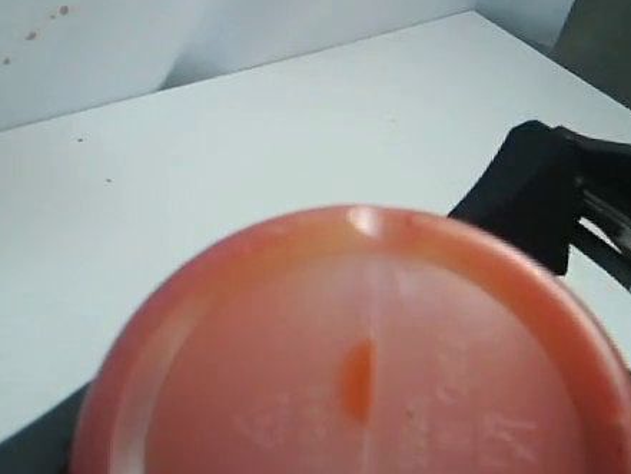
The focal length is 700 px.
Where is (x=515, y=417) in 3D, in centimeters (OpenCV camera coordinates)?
(2.5, 2.3, 8.9)

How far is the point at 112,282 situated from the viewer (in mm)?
473

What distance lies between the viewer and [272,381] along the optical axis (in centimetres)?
9.1

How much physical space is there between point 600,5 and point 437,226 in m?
2.626

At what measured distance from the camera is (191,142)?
1.970 feet

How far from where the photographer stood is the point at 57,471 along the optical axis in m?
0.085

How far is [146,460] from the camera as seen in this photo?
0.277 ft

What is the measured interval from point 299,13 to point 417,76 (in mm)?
144

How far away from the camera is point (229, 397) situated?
0.090 meters

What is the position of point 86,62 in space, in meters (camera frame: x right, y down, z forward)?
(-0.180, -0.138, 0.570)

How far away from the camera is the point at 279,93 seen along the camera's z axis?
680 millimetres

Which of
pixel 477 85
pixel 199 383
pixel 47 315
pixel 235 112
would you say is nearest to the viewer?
pixel 199 383

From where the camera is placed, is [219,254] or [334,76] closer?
[219,254]

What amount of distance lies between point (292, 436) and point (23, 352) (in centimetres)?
37.9

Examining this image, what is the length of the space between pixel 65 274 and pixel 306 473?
421 millimetres

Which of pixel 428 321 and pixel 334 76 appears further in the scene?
pixel 334 76

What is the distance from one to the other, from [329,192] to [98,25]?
0.719ft

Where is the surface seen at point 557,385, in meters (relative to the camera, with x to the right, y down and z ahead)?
(0.032, 0.020, 0.092)

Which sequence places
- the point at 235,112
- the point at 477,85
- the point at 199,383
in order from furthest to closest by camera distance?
the point at 477,85
the point at 235,112
the point at 199,383

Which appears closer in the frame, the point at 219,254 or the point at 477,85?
the point at 219,254

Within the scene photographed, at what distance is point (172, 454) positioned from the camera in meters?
0.085

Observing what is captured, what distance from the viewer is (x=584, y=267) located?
1.859 ft

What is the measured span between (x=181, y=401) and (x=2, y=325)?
386 millimetres
